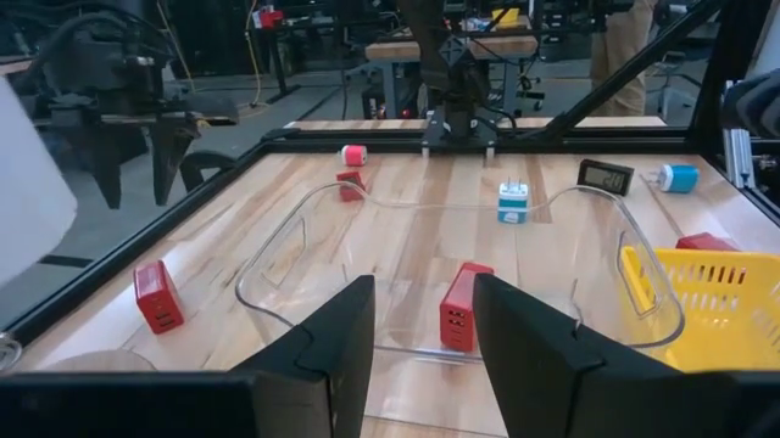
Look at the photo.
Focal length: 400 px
Viewing the camera frame correctly, on which side of the gripper is the white-and-blue cube at (513,190), right or left?
Right.
Under the rule 'ignore the white-and-blue cube at (513,190) unless it is the nearer of it and the red block at (456,310) to the lens', is the white-and-blue cube at (513,190) ignored?
Yes.
If the photo were rotated a quarter turn counterclockwise, would the white-and-blue cube at (513,190) end up nearer the top or bottom?
Top.
